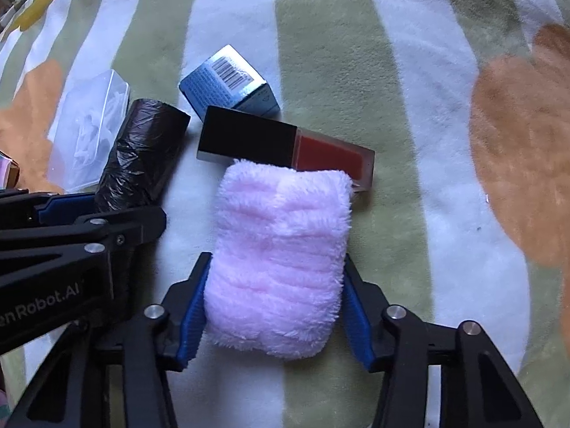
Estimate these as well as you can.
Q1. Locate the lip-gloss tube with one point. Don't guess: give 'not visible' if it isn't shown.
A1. column 285, row 149

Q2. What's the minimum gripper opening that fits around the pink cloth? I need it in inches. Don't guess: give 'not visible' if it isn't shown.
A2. Approx. 2 in.

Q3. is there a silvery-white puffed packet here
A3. No.

